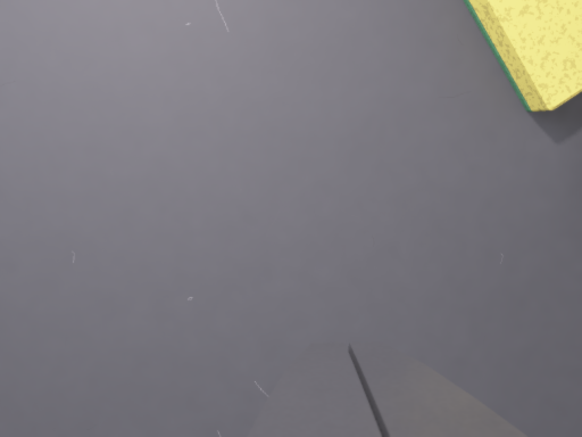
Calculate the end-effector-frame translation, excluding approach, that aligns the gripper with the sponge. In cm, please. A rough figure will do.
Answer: Right 13 cm, up 9 cm.
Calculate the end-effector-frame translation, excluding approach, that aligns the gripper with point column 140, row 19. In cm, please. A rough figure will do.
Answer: Left 10 cm, up 11 cm.
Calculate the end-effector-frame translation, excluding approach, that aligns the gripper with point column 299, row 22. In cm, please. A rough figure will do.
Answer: Left 0 cm, up 11 cm.
